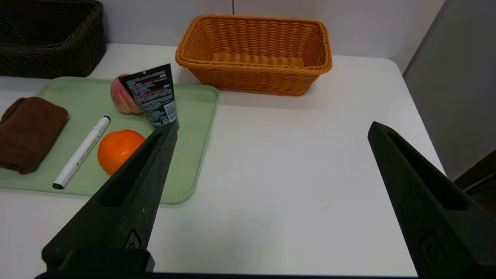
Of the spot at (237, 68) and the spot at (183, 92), the spot at (183, 92) is lower.
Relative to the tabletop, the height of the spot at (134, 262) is 11 in.
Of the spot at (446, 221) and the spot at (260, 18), the spot at (446, 221) is higher.
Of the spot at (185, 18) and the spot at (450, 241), the spot at (450, 241) is higher.
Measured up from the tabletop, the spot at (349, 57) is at 0 in.
